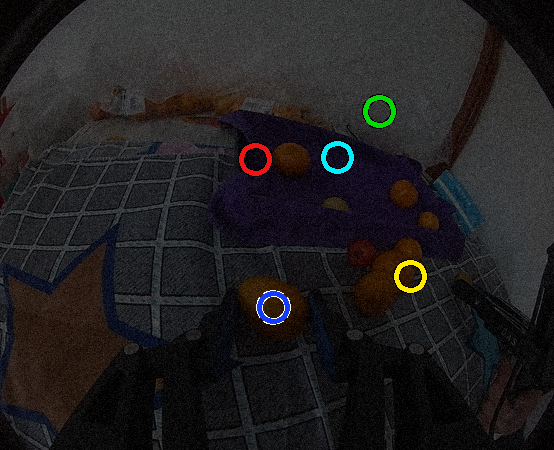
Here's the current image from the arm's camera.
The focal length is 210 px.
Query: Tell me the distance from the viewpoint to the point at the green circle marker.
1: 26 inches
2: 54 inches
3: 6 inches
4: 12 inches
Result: 4
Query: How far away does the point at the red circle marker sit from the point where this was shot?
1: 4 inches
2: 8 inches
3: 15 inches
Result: 2
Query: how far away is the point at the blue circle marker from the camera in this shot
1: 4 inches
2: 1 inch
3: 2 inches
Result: 1
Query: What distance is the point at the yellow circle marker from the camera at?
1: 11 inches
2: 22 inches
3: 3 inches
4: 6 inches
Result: 4
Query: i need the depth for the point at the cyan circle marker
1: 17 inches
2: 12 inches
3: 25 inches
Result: 2
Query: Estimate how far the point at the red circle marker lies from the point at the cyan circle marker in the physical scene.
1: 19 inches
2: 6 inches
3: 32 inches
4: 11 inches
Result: 2
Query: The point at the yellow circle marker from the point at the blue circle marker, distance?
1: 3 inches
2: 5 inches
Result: 2
